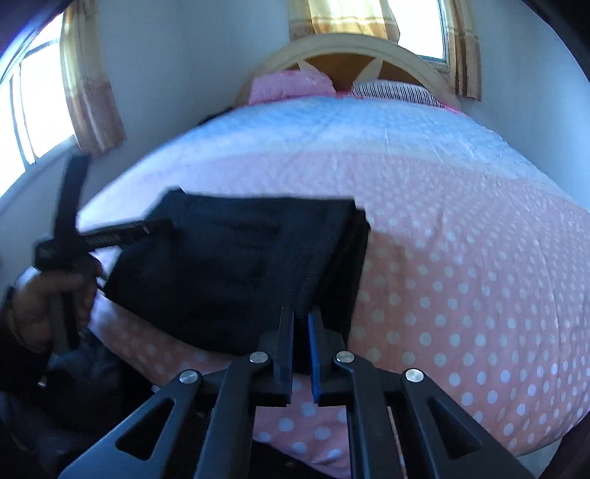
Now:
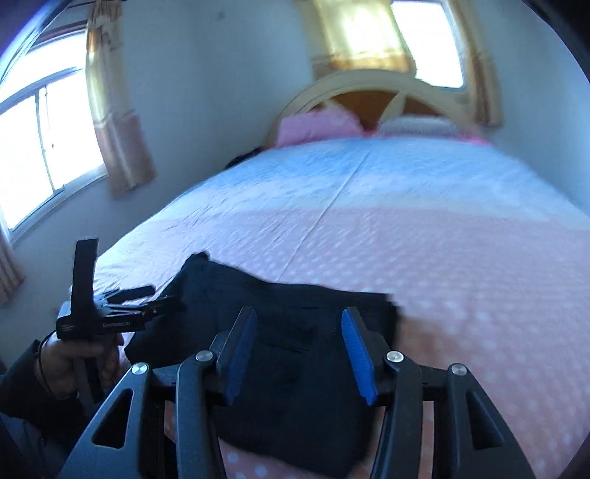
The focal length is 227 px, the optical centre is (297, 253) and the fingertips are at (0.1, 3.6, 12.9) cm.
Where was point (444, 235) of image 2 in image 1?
[411, 174]
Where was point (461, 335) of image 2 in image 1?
[429, 248]
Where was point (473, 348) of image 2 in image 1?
[442, 260]
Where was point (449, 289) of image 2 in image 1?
[415, 213]
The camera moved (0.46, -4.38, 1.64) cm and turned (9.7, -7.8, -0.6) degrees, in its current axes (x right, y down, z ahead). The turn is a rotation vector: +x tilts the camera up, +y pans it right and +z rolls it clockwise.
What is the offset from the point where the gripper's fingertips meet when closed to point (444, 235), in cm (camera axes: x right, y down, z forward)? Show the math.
Match in image 1: (411, 174)
Lens distortion: too large to triangulate
Depth by eye ≈ 27.1 cm
Right of the camera ≈ 20.9 cm
Down from the camera ≈ -2.6 cm
From the fingertips = (right, down, depth) - fingertips = (20.9, -2.6, 27.1) - (0.1, 3.6, 12.9) = (20.8, -6.2, 14.2) cm
Would closing now pinch that exact spot? no
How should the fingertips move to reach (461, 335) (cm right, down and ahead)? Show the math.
Match in image 1: (429, 248)
Lens distortion: too large to triangulate
Depth by eye ≈ 14.8 cm
Right of the camera ≈ 14.2 cm
Down from the camera ≈ 7.1 cm
From the fingertips = (right, down, depth) - fingertips = (14.2, 7.1, 14.8) - (0.1, 3.6, 12.9) = (14.1, 3.5, 1.9) cm
Would closing now pinch that exact spot? no
